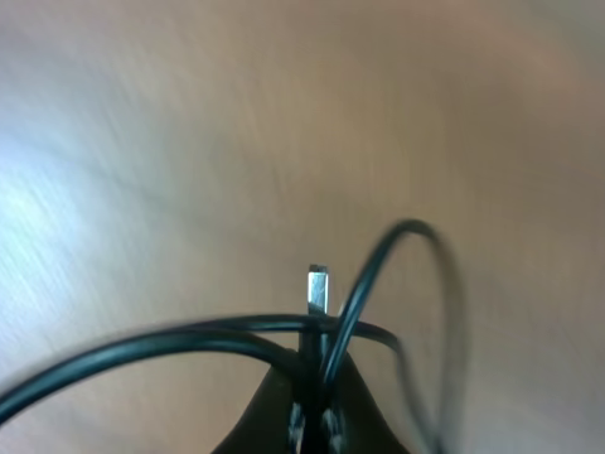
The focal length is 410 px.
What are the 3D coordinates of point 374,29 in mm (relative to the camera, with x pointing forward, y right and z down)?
(240, 43, -117)

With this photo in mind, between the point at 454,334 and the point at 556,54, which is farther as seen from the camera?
the point at 556,54

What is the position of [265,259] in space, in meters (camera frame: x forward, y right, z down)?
(0.189, -0.017, 0.015)

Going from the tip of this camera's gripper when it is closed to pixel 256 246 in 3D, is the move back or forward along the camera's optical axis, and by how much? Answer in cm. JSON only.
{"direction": "forward", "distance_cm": 9.4}

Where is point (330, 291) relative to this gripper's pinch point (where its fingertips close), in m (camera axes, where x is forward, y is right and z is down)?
(0.098, 0.011, -0.003)

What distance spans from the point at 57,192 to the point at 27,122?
3.5cm

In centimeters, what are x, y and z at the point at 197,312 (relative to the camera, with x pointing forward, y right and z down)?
(17.6, -4.5, 3.6)

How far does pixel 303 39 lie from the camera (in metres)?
0.226

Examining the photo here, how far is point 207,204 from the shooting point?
0.189m

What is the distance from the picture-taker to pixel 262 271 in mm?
187

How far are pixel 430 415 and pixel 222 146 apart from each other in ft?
0.525

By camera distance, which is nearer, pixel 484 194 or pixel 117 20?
pixel 117 20

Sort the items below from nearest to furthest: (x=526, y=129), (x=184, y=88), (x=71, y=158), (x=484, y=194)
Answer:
(x=71, y=158)
(x=184, y=88)
(x=484, y=194)
(x=526, y=129)

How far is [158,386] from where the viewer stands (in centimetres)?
16.5

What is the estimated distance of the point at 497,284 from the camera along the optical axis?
21.3cm

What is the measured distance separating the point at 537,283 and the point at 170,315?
191 millimetres

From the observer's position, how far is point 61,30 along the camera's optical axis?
0.195m

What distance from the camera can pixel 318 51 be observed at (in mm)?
226

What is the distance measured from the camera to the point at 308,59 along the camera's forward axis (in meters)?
0.223

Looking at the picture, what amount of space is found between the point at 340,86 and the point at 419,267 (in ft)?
0.350

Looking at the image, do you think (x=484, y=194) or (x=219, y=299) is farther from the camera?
(x=484, y=194)

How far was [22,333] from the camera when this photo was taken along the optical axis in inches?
6.28

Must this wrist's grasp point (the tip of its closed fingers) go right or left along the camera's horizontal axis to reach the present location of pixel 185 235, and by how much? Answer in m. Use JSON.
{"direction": "left", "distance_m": 0.054}

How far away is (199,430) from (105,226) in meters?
0.093

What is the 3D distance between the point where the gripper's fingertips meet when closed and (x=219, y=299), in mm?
93

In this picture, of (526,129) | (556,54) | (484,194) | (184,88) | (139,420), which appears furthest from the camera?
(556,54)

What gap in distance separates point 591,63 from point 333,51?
19.4cm
